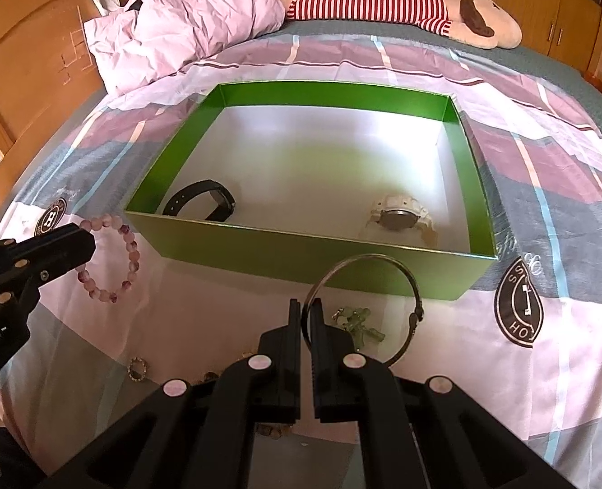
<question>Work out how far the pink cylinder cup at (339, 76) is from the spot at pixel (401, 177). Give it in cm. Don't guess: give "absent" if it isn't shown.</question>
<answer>absent</answer>
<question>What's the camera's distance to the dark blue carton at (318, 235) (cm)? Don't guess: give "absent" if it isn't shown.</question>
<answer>absent</answer>
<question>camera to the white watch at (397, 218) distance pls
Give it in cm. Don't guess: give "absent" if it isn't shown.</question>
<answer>approximately 21.1 centimeters</answer>
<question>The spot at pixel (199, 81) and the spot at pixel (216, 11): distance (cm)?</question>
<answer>approximately 26.2 centimeters</answer>
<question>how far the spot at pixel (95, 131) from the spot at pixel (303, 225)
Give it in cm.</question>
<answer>approximately 50.4 centimeters</answer>
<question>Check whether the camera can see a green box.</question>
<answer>yep</answer>
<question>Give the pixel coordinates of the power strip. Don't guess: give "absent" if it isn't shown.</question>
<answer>absent</answer>
